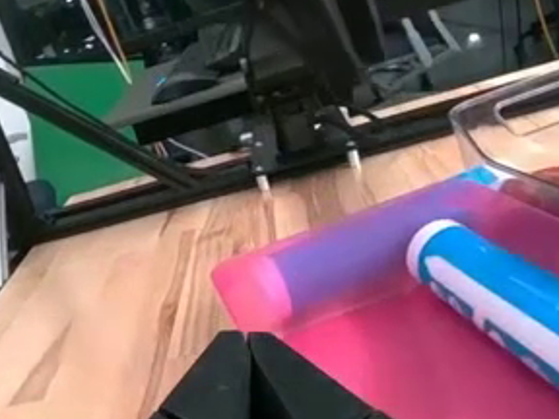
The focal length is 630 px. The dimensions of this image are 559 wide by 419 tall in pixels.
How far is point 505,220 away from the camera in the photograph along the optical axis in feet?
1.335

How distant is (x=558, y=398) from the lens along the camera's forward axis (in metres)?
0.328

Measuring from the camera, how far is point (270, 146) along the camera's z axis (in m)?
0.770

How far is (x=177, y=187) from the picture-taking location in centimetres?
76.4

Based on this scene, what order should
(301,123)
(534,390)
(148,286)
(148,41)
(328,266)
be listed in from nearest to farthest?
(534,390) → (328,266) → (148,286) → (301,123) → (148,41)

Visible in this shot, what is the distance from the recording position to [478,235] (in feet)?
1.299

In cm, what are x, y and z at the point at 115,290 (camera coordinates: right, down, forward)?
(-15.6, 7.6, 58.0)

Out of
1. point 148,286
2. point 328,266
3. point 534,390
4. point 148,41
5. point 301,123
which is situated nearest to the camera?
point 534,390

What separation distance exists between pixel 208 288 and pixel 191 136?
56.9 cm

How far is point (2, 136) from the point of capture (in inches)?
28.79

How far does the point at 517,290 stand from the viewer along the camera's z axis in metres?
0.330

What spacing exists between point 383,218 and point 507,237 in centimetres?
8.4

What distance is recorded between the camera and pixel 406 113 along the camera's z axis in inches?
31.64

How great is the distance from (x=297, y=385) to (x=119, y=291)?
20.41 inches

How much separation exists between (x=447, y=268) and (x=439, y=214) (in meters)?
0.078

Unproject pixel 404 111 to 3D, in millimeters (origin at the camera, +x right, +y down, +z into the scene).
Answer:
(151, -120, 816)

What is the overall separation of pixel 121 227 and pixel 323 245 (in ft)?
1.186

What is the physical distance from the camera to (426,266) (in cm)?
40.7

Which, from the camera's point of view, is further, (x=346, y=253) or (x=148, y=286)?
(x=148, y=286)

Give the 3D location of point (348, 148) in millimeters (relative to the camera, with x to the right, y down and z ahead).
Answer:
(75, -68, 735)

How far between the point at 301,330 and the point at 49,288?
31.6cm

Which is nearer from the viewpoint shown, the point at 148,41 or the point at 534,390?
the point at 534,390

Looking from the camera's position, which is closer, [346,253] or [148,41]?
[346,253]
